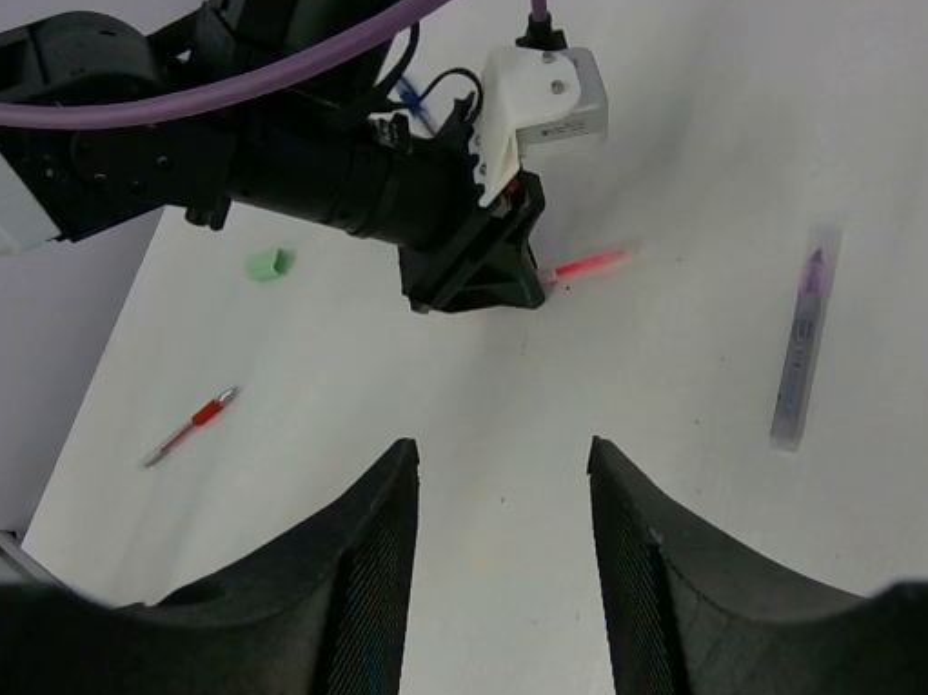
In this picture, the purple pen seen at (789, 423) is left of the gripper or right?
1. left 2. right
2. right

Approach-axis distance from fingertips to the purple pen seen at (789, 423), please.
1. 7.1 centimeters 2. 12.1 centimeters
2. 12.1 centimeters

